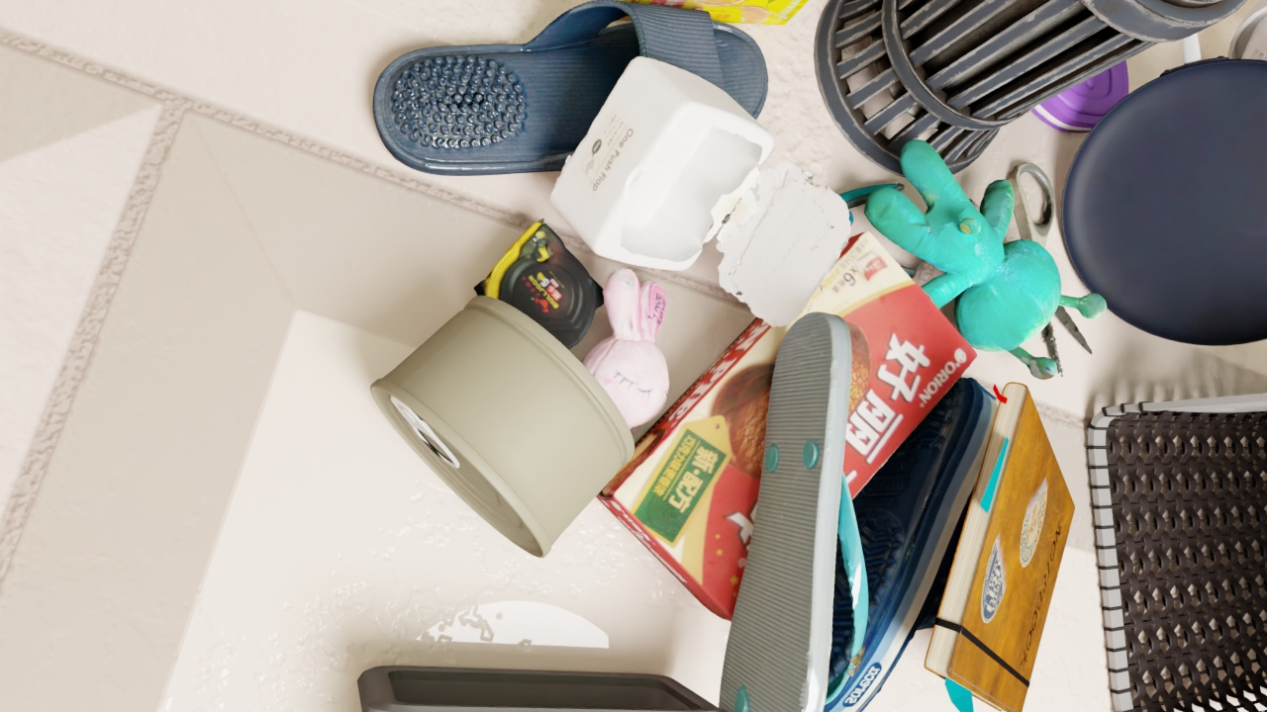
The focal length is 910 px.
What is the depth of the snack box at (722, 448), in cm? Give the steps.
Opposite edges: (653, 554), (921, 288)
Physical size across the line of sight: about 23.8 cm
Apparent size = sqrt((921 - 653)^2 + (554 - 288)^2) = 378 px
Distance = focal length * physical size / apparent size = 910 * 23.8 / 378 = 57.3 cm
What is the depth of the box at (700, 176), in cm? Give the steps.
Opposite edges: (590, 124), (825, 278)
Physical size across the line of sight: about 16.1 cm
Apparent size = sqrt((825 - 590)^2 + (278 - 124)^2) = 281 px
Distance = focal length * physical size / apparent size = 910 * 16.1 / 281 = 52.1 cm
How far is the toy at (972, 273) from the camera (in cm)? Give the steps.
Opposite edges: (901, 168), (1058, 361)
Physical size across the line of sight: about 17.2 cm
Apparent size = sqrt((1058 - 901)^2 + (361 - 168)^2) = 249 px
Distance = focal length * physical size / apparent size = 910 * 17.2 / 249 = 62.9 cm
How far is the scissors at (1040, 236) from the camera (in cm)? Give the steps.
Opposite edges: (1012, 163), (1062, 373)
Physical size across the line of sight: about 16.5 cm
Apparent size = sqrt((1062 - 1012)^2 + (373 - 163)^2) = 216 px
Distance = focal length * physical size / apparent size = 910 * 16.5 / 216 = 69.5 cm
